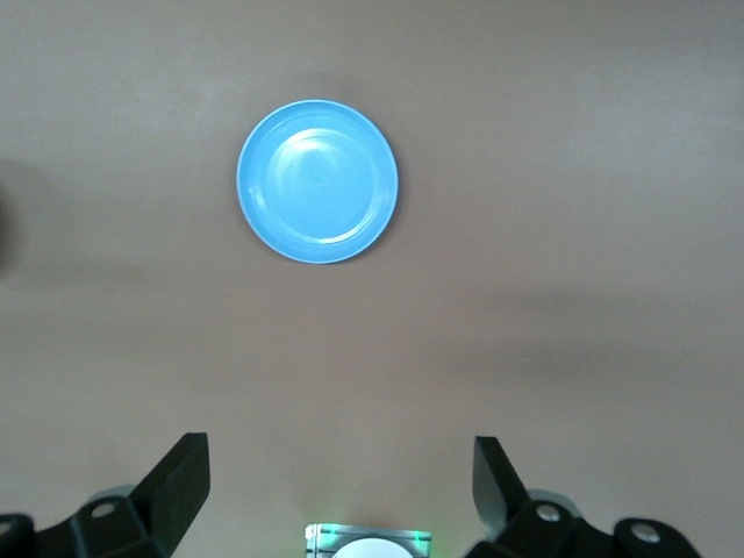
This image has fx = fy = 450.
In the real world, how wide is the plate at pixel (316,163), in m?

0.199 m

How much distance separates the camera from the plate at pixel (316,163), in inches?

22.3 in

